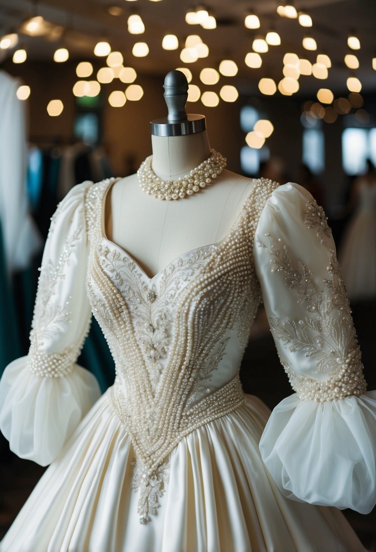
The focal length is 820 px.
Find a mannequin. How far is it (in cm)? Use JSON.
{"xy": [176, 216], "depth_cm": 147.7}
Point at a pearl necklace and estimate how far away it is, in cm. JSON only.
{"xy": [180, 183], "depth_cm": 148.7}
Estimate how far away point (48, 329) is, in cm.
155.2
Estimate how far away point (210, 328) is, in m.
1.407
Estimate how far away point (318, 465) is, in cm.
131.1
